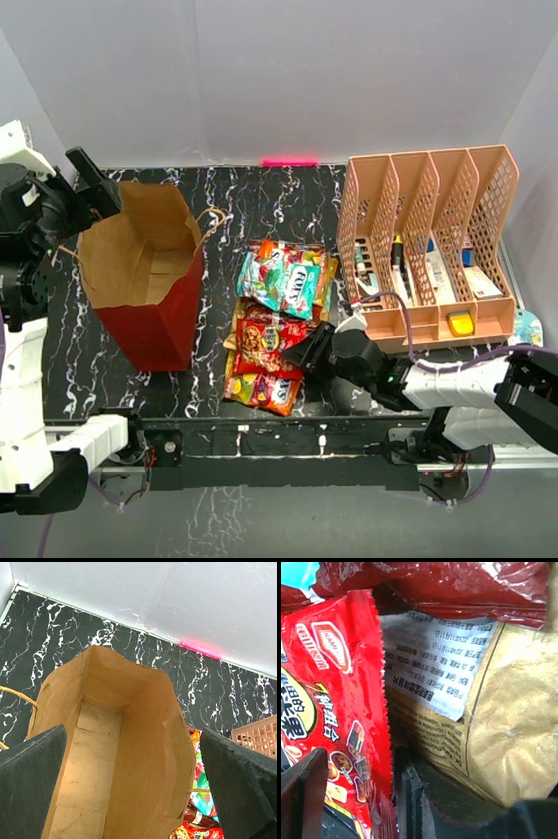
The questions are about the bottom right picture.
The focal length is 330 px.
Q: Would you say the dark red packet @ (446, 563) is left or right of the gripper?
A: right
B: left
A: A
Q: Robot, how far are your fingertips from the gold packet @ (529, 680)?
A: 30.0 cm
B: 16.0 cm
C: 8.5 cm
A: C
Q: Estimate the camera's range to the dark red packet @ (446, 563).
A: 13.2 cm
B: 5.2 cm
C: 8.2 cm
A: C
